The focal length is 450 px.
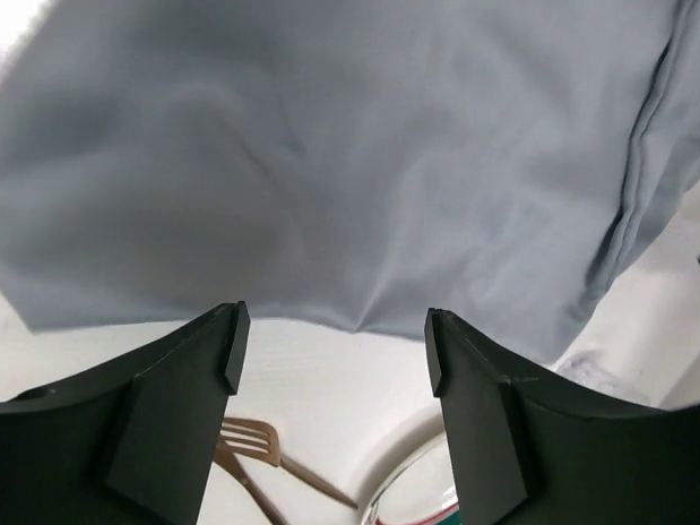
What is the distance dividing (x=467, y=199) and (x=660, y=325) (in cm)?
40.1

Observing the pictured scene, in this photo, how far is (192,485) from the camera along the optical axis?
0.352ft

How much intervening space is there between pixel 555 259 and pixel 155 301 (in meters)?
0.300

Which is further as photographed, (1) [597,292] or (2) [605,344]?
(2) [605,344]

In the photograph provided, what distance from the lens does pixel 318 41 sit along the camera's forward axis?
0.200 metres

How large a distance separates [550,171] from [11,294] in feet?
1.050

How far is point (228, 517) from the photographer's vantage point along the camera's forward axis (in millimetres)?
345

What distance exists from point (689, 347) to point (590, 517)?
712 mm

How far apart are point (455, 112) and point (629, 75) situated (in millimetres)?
140

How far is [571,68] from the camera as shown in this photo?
269 mm

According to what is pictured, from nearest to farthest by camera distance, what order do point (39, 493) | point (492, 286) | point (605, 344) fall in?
point (39, 493) → point (492, 286) → point (605, 344)

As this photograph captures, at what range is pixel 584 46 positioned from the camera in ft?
0.867

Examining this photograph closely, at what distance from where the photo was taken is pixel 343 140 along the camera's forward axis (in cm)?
23.0

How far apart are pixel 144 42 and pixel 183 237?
0.284 feet

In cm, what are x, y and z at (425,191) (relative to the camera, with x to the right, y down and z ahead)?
(4.6, -4.3, 26.9)

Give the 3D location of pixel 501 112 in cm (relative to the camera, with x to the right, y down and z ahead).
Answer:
(9.0, -8.9, 26.4)

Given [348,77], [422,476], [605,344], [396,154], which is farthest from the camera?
[605,344]

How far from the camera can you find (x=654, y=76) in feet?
1.000

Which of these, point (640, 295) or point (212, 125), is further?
point (640, 295)

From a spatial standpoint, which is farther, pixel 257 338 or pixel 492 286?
pixel 492 286

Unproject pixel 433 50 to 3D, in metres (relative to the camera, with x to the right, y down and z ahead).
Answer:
(0.043, -0.108, 0.226)

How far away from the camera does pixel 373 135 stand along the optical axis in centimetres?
23.6

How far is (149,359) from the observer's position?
9.6 cm
